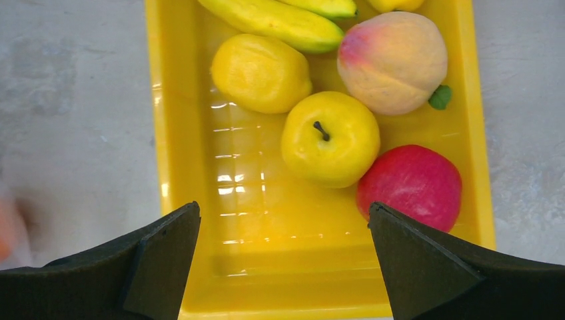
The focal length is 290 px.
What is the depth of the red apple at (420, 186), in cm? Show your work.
True span ≈ 6.9 cm
Endpoints: (362, 177), (461, 193)
Span in the image = √((461 - 362)² + (193 - 177)²) = 100 px
Depth = focal length · true span / span in the image = 290 · 6.9 / 100 = 20.0 cm
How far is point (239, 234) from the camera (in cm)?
28.1
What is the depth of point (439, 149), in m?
0.25
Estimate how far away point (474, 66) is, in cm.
20.6
